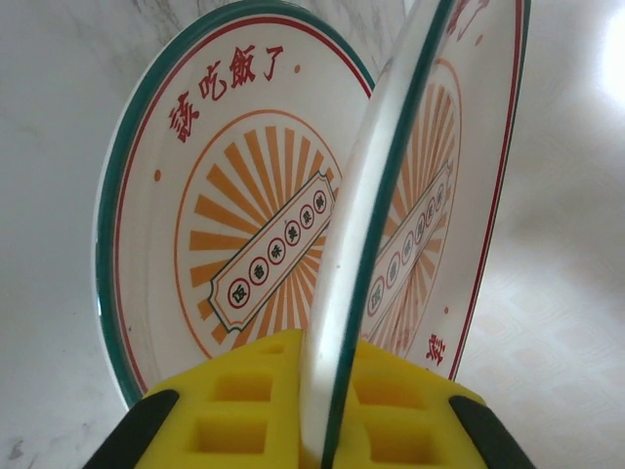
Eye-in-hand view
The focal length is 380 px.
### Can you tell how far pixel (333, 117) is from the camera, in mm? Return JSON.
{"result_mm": 206}

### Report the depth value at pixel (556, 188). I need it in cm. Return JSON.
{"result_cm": 29.5}

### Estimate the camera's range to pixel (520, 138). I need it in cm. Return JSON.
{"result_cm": 29.6}

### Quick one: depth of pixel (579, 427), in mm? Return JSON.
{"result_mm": 361}

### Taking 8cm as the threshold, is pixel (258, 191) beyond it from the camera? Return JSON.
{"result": true}

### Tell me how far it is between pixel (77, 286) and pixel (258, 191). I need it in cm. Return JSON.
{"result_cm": 7.7}

